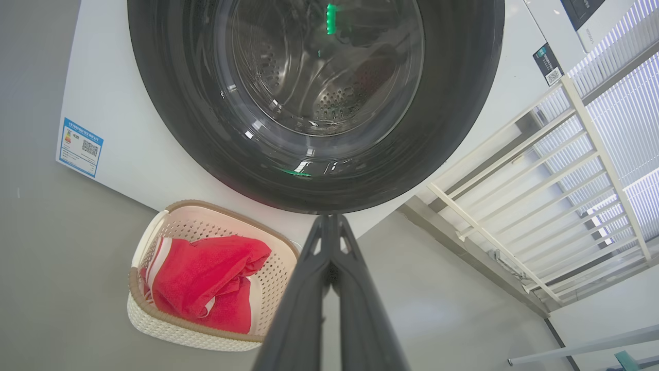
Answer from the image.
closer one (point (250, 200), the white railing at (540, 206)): point (250, 200)
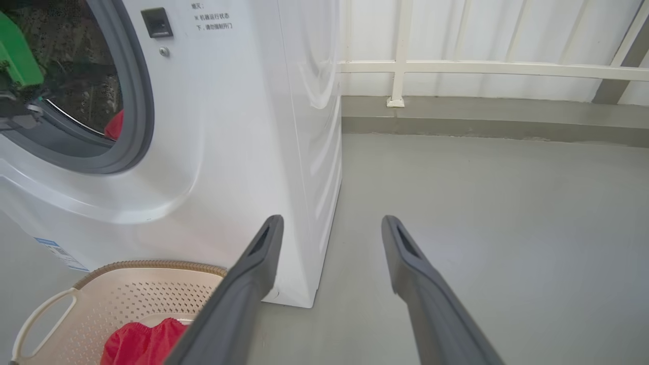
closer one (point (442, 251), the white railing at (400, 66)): point (442, 251)
